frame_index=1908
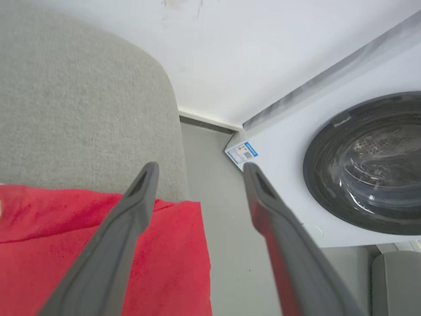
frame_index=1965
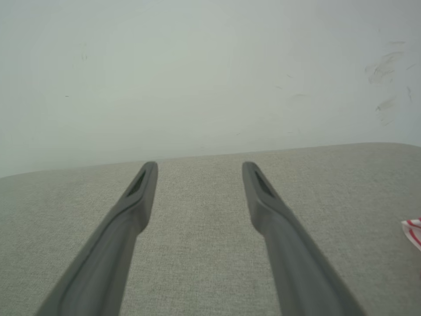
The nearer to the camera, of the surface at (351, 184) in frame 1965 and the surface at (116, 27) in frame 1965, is the surface at (351, 184) in frame 1965.
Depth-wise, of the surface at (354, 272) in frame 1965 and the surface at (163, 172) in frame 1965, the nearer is the surface at (354, 272) in frame 1965.
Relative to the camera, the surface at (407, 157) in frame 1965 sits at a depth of 37.1 cm.
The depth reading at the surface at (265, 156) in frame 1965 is 43.3 cm.
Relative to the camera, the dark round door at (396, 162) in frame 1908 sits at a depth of 57.9 cm.
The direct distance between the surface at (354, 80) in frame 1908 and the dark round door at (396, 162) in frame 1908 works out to 26.7 cm.
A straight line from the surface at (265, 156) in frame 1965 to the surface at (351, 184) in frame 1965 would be 15.3 cm long.
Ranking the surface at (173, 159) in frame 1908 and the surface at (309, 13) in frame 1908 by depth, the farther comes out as the surface at (309, 13) in frame 1908.
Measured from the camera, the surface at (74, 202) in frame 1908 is 18.5 cm away.
